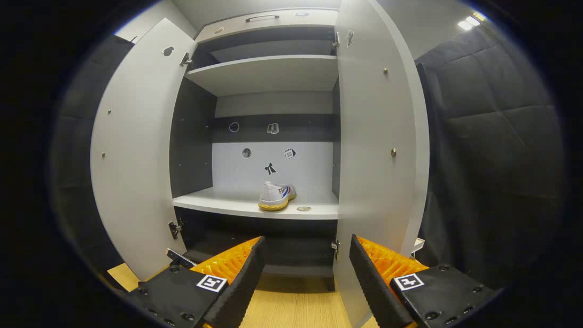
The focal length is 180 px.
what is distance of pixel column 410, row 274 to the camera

5.8 cm, roughly.

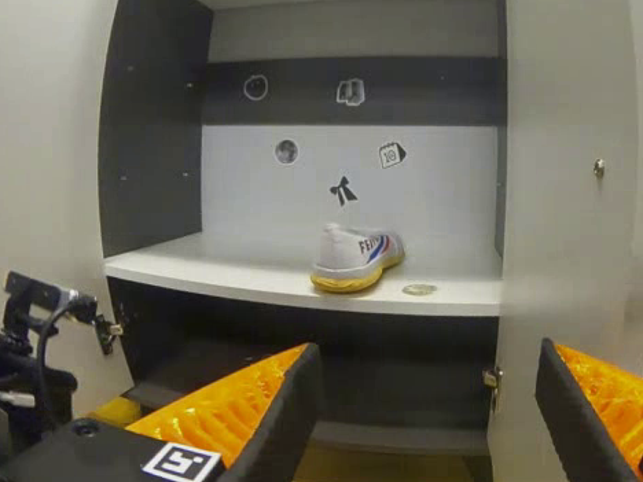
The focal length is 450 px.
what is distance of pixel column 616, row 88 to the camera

12.1 cm, roughly.

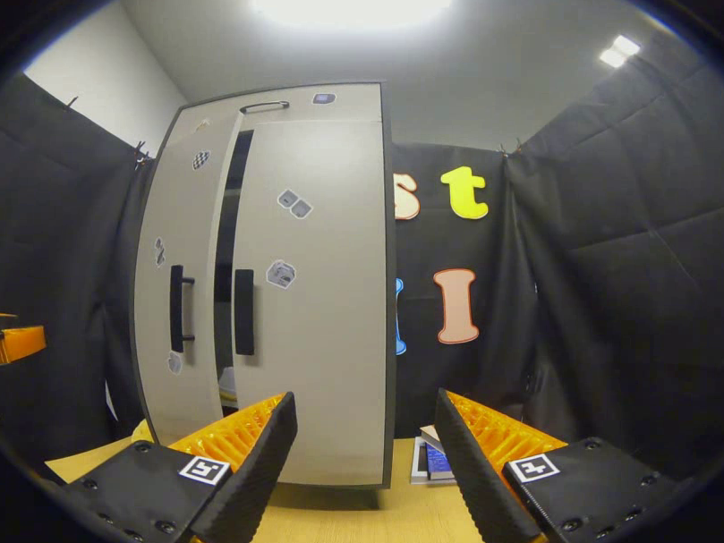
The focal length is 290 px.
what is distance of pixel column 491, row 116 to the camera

106.5 cm, roughly.

